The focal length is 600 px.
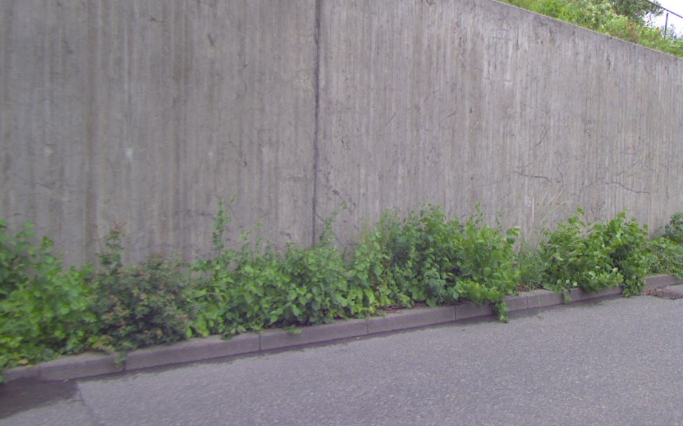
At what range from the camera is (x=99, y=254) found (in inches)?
191

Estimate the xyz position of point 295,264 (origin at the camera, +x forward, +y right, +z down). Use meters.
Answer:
(5.51, -0.40, 0.44)

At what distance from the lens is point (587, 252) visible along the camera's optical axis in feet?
22.3

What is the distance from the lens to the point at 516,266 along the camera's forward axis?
639cm

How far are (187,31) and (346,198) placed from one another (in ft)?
7.92

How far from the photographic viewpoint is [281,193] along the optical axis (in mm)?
6490

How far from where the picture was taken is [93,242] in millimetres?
5683

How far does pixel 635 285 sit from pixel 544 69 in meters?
3.13

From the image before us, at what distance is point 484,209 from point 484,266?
1828 mm

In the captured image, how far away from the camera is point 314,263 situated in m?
5.33

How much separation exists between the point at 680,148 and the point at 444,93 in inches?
227

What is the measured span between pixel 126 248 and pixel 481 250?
357cm

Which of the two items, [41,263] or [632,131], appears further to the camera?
[632,131]

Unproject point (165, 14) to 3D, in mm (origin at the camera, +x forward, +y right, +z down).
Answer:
(5713, -1651, -1809)

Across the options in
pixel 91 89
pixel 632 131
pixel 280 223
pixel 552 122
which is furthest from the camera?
pixel 632 131

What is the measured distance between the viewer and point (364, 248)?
5.71 metres

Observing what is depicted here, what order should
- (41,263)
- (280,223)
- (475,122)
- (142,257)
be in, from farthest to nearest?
(475,122), (280,223), (142,257), (41,263)

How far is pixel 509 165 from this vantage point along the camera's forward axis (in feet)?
26.8

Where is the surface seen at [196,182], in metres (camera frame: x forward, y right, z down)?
(6.07, -1.42, -0.30)

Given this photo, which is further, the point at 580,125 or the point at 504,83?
the point at 580,125

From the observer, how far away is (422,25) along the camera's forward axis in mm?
7207

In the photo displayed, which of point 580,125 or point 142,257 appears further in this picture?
point 580,125

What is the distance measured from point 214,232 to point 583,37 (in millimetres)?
6395
